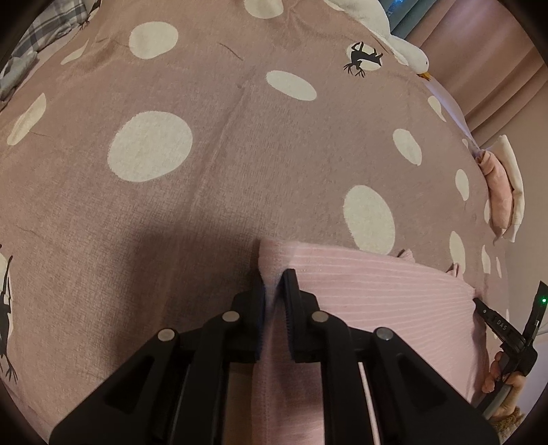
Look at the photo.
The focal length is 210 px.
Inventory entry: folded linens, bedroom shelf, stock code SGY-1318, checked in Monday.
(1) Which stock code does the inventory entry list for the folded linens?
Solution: The stock code listed for the folded linens is SGY-1318.
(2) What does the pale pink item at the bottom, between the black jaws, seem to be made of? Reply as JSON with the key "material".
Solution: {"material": "fabric"}
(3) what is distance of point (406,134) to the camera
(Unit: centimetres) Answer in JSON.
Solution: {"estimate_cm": 27.3}
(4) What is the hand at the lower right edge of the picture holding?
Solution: a black gripper device
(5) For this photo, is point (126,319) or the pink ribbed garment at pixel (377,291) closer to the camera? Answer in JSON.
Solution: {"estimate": "point (126,319)"}
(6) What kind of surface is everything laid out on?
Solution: a brown cover with cream spots
